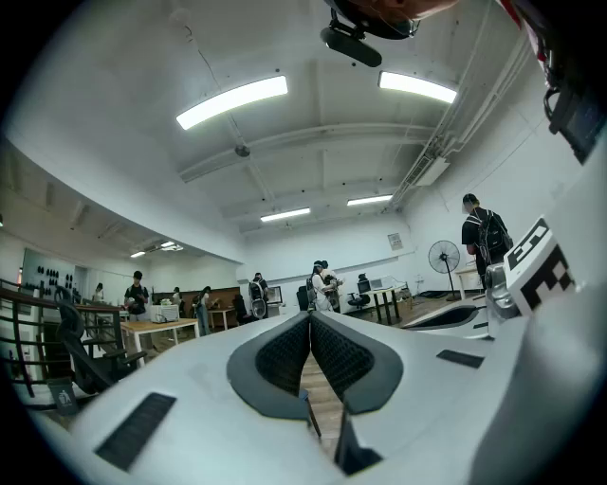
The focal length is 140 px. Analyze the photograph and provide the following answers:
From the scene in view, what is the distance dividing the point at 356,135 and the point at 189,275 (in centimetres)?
667.8

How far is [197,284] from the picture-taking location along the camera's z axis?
14.633ft

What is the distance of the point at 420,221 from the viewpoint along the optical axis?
3.704m

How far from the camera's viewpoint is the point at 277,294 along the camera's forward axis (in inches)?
147.24

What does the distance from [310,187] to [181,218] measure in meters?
2.870

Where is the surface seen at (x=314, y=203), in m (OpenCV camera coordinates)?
(0.238, -1.050, 3.734)

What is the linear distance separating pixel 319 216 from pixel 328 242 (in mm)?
857

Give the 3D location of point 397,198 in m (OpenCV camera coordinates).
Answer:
(2.785, -1.332, 3.792)

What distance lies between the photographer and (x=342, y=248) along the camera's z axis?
4.384 metres

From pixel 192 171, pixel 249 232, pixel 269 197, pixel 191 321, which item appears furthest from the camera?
pixel 249 232

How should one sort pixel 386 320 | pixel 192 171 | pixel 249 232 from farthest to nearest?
pixel 249 232 → pixel 386 320 → pixel 192 171

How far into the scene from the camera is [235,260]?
3887mm

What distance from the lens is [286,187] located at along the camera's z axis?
3276 millimetres

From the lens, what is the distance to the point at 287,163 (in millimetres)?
2603

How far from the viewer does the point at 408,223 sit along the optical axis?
4.322m

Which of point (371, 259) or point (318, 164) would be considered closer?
point (318, 164)

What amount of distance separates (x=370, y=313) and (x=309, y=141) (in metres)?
4.202

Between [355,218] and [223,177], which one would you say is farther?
[355,218]

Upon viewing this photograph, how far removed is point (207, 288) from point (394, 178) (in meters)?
6.158

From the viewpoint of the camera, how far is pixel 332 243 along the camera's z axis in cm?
444.4

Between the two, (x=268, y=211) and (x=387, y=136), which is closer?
(x=387, y=136)

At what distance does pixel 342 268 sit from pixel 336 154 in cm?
310.6

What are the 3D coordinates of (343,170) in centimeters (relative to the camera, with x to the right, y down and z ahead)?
(86.3, -163.8, 297.4)
